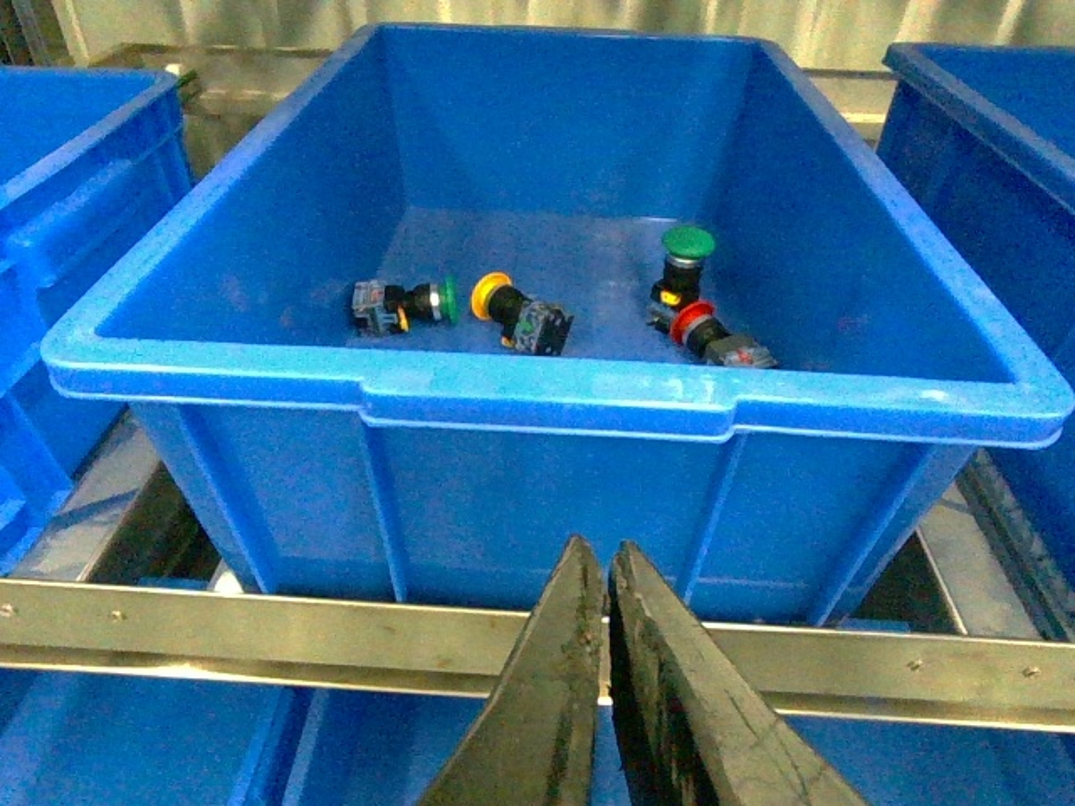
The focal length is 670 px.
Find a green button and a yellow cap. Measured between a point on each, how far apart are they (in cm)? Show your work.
Green button: pixel (684, 242), depth ≈ 51.8 cm
Yellow cap: pixel (479, 298), depth ≈ 52.0 cm
Difference across the image ≈ 16.4 cm
Depth difference = 52.0 - 51.8 = 0.2 cm
Straight-line distance = √(difference across the image² + depth difference²) = √(16.4² + 0.2²) = 16.4 cm
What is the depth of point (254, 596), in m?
0.306
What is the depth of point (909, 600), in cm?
36.3
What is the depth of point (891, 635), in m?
0.299
